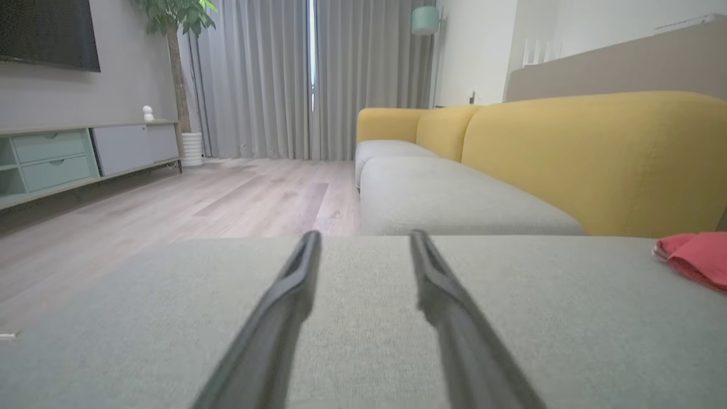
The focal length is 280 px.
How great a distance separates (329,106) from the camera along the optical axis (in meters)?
3.535

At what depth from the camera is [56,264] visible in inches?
41.08

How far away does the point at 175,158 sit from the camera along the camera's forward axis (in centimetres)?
257.6

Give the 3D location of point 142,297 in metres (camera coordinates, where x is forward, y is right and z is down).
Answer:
(0.314, -0.256, 0.094)

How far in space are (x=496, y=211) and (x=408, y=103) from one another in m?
3.184

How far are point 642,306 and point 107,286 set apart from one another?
64.3cm

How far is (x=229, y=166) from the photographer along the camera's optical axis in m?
3.053

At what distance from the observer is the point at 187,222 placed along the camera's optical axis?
1513mm

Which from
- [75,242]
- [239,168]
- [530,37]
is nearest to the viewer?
[75,242]

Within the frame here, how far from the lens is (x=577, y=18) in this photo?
147.3cm

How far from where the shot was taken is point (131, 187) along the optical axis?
2.129 meters

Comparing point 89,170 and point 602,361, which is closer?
point 602,361

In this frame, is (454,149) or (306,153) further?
(306,153)

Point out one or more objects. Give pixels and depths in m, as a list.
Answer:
- low TV cabinet [74,153]: 1.575 m

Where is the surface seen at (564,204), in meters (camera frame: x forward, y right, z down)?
(0.829, 0.613, -0.038)

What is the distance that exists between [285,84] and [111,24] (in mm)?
1704

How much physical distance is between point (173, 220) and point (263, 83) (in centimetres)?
251.8

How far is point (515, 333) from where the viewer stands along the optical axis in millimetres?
260
